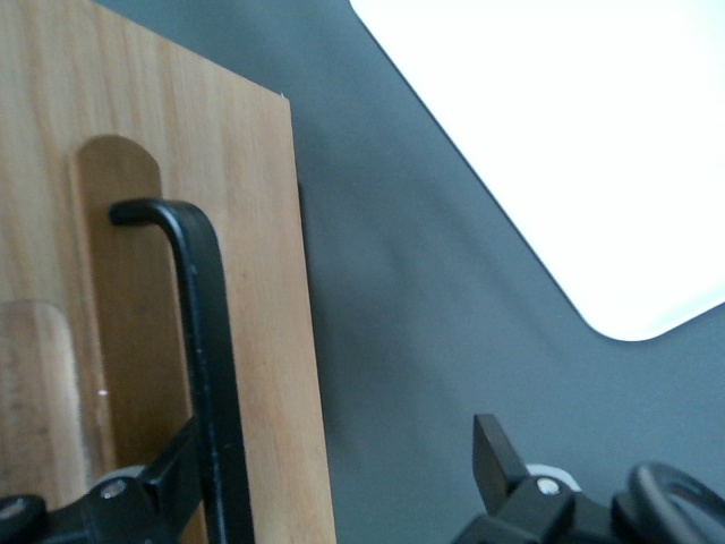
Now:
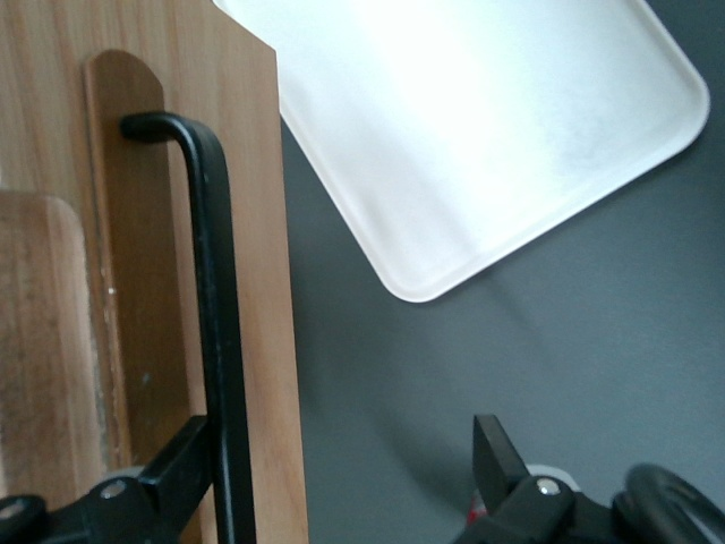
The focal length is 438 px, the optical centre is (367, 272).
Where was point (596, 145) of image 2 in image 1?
out of view
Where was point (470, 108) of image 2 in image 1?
[696, 97]
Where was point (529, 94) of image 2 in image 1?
out of view
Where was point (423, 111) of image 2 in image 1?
[627, 107]
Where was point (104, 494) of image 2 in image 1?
on the gripper
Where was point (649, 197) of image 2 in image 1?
out of view
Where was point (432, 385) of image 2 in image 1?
[648, 434]
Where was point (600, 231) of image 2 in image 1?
out of view
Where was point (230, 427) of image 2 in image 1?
moved
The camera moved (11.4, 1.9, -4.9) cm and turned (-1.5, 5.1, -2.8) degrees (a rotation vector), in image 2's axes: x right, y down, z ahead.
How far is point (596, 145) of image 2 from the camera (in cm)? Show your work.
In image 1: out of view, so can't triangulate
Depth ≈ 32.3 cm
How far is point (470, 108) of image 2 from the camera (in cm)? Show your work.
In image 1: (696, 97)
Lens distortion: small
With the camera's turn undone = (696, 97) rotated by (1.5, -5.1, 2.8) degrees = (649, 109)
Parallax in x = 649 − 470 = 179 px
Pixels from centre = 649 − 367 = 282 px
Depth = (focal length × move right − pixels from centre × move ahead) / parallax = (438 × 11.4 − 282 × (-4.9)) / 179 = (4993.2 − (-1381.8)) / 179 = 6375 / 179 = 35.6 cm
